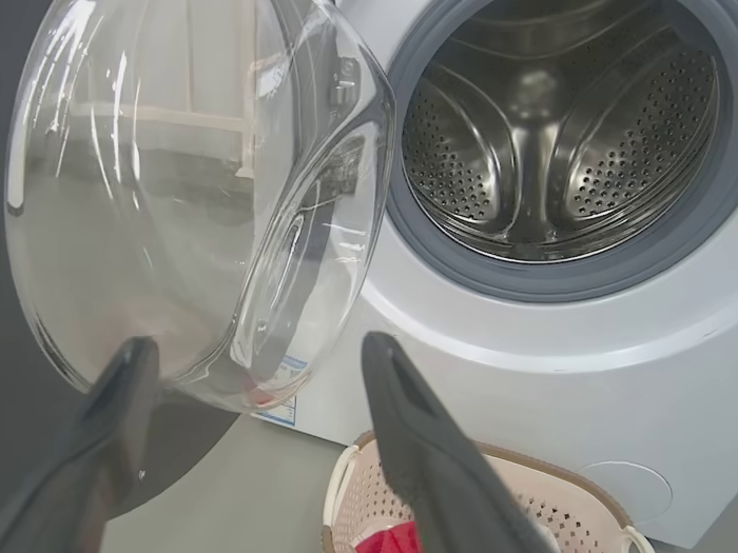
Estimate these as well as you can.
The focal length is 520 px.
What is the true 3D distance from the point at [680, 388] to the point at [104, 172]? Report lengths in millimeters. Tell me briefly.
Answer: Taking depth into account, the point at [680, 388] and the point at [104, 172] are 599 mm apart.
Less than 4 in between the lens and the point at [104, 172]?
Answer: Nope
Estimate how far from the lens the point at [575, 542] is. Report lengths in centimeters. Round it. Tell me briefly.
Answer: The point at [575, 542] sits 60 cm from the camera.
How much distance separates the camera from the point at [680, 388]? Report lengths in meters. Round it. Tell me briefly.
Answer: In camera coordinates, the point at [680, 388] has a depth of 0.59 m.
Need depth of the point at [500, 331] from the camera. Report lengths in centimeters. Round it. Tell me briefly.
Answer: The camera is separated from the point at [500, 331] by 63 cm.
